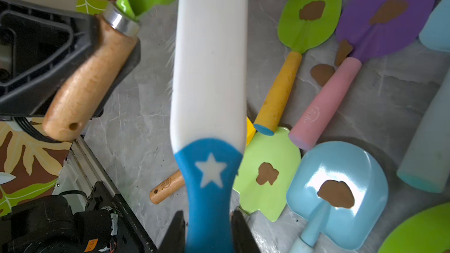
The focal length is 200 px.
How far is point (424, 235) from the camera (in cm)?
15.4
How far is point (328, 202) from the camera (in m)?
0.200
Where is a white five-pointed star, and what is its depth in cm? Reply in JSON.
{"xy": [211, 167], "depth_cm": 8.0}
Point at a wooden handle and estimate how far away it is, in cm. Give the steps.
Pixel: (79, 96)
Edge pixels: (58, 140), (116, 30)
Apparent size = √((116 − 58)² + (140 − 30)²) = 124 px
True size ≈ 7.4 cm
Distance = focal length × true size / apparent size = 200 × 7.4 / 124 = 11.9 cm
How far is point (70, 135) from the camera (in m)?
0.125
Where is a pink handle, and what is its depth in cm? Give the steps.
Pixel: (308, 130)
Edge pixels: (297, 146), (356, 59)
Apparent size = √((356 − 297)² + (146 − 59)²) = 105 px
True size ≈ 10.4 cm
Distance = focal length × true size / apparent size = 200 × 10.4 / 105 = 19.8 cm
